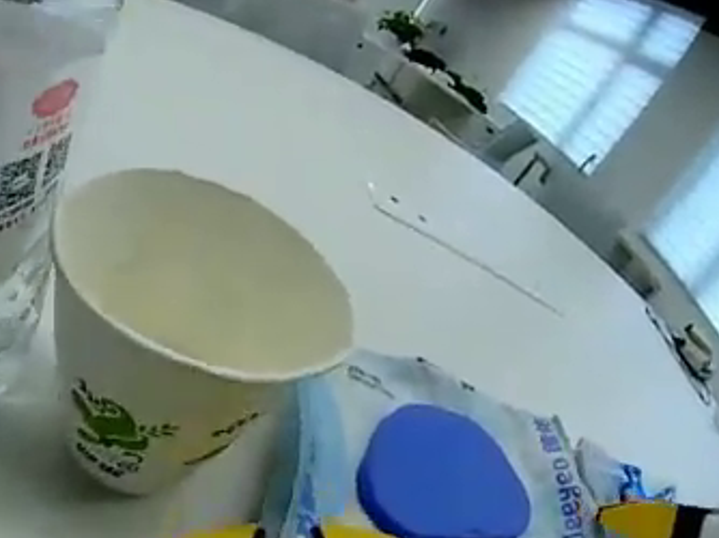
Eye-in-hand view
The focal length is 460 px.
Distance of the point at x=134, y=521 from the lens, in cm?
10.9 cm
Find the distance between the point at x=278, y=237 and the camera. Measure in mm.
123 mm
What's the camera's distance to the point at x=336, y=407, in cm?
18.1 cm
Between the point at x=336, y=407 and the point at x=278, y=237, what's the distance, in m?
0.088 m
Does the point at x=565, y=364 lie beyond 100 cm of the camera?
No
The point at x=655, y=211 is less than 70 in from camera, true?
No
